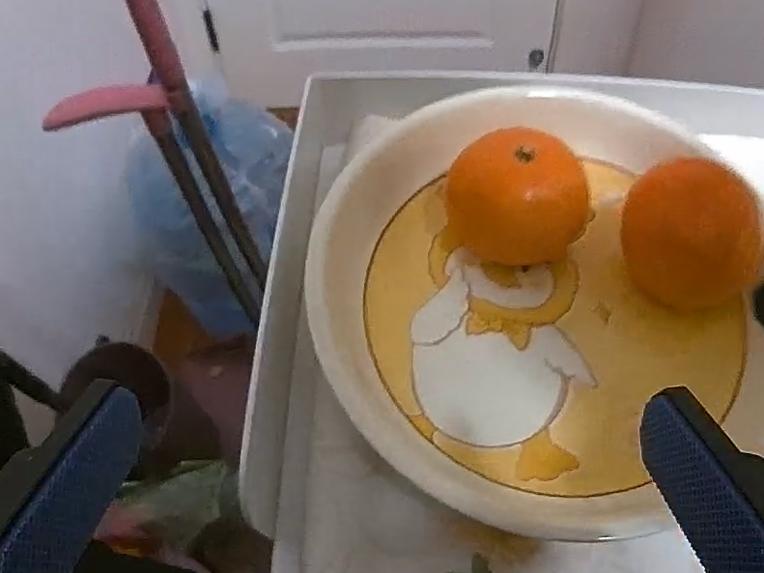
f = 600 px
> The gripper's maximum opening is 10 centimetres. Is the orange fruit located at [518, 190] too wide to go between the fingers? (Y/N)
N
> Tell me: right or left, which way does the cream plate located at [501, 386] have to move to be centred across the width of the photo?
Left
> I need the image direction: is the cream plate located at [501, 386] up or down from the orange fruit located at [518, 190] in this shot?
Down
